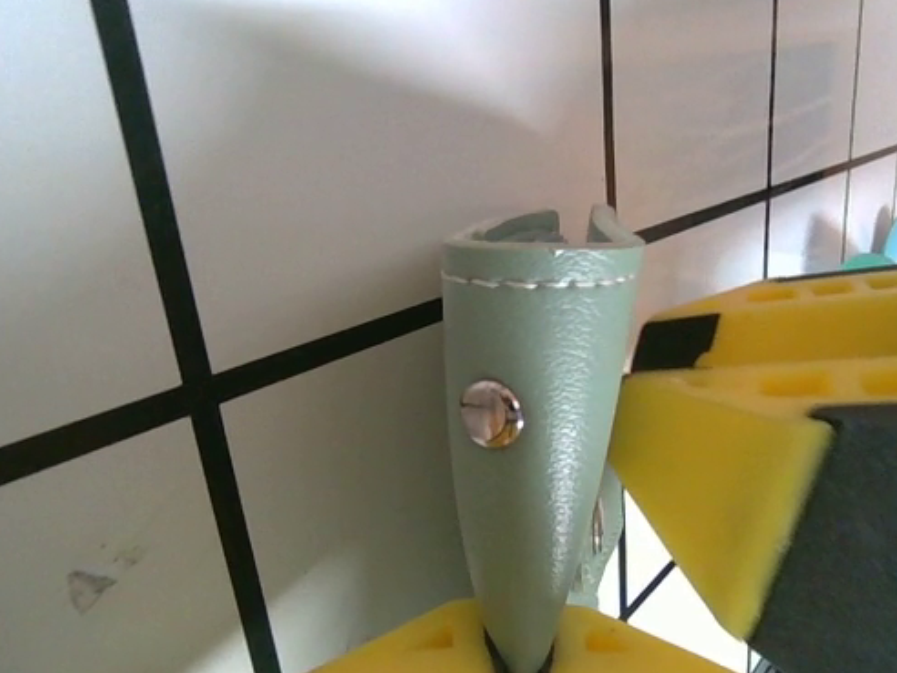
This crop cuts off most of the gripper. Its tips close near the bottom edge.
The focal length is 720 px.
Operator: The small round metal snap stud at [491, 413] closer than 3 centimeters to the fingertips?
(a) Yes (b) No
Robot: (b)
